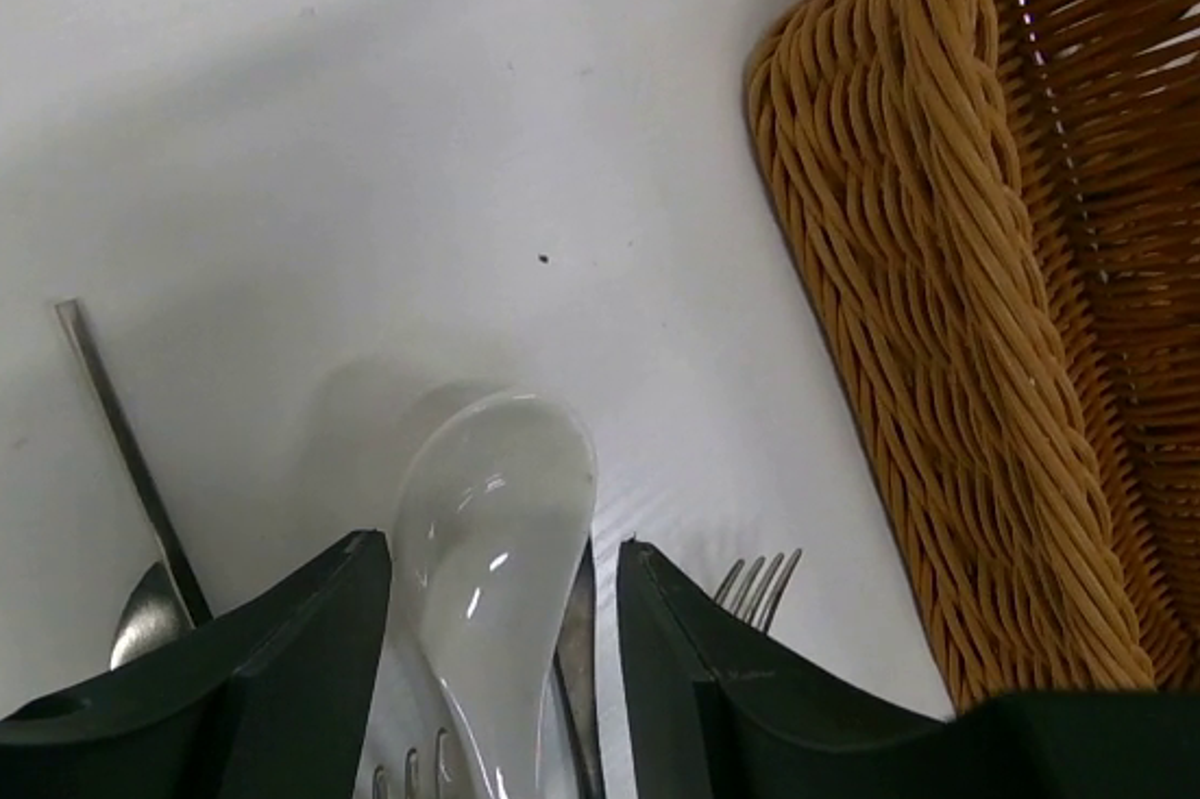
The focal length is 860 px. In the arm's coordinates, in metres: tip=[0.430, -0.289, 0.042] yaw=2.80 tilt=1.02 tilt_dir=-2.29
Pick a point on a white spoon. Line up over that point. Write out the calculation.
White spoon: at (493, 523)
Where the gripper would land: (465, 551)
Offset right in the image ≈ 0.004 m
Offset up in the image ≈ 0.006 m
Image right, in the arm's axes = (cos(yaw), sin(yaw)) = (cos(2.80), sin(2.80)) = (-0.942, 0.335)
Image up, in the arm's axes = (-sin(yaw), cos(yaw)) = (-0.335, -0.942)
Move = offset right * image right + offset up * image up = 0.004 * (-0.942, 0.335) + 0.006 * (-0.335, -0.942) = (-0.006, -0.004) m
New position = tip + move = (0.430, -0.289) + (-0.006, -0.004) = (0.424, -0.293) m
Length of the move = sqrt((-0.006)^2 + (-0.004)^2) = 0.007 m
Lined up before moving (within 0.02 m)? 0.007 < 0.02, so yes
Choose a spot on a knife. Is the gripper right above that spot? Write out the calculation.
Knife: at (576, 658)
Where the gripper would land: (465, 551)
Offset right in the image ≈ 0.034 m
Offset up in the image ≈ -0.025 m
Image right, in the arm's axes = (cos(yaw), sin(yaw)) = (cos(2.80), sin(2.80)) = (-0.942, 0.335)
Image up, in the arm's axes = (-sin(yaw), cos(yaw)) = (-0.335, -0.942)
Move = offset right * image right + offset up * image up = 0.034 * (-0.942, 0.335) + (-0.025) * (-0.335, -0.942) = (-0.024, 0.035) m
New position = tip + move = (0.430, -0.289) + (-0.024, 0.035) = (0.406, -0.254) m
Length of the move = sqrt((-0.024)^2 + 0.035^2) = 0.042 m
Lined up (within 0.02 m)? 0.042 >= 0.02, so no
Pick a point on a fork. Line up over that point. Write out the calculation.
Fork: at (750, 593)
Where the gripper would land: (465, 551)
Offset right in the image ≈ 0.087 m
Offset up in the image ≈ -0.014 m
Image right, in the arm's axes = (cos(yaw), sin(yaw)) = (cos(2.80), sin(2.80)) = (-0.942, 0.335)
Image up, in the arm's axes = (-sin(yaw), cos(yaw)) = (-0.335, -0.942)
Move = offset right * image right + offset up * image up = 0.087 * (-0.942, 0.335) + (-0.014) * (-0.335, -0.942) = (-0.077, 0.042) m
New position = tip + move = (0.430, -0.289) + (-0.077, 0.042) = (0.353, -0.247) m
Length of the move = sqrt((-0.077)^2 + 0.042^2) = 0.088 m
Lined up before moving (within 0.02 m)? 0.088 >= 0.02, so no
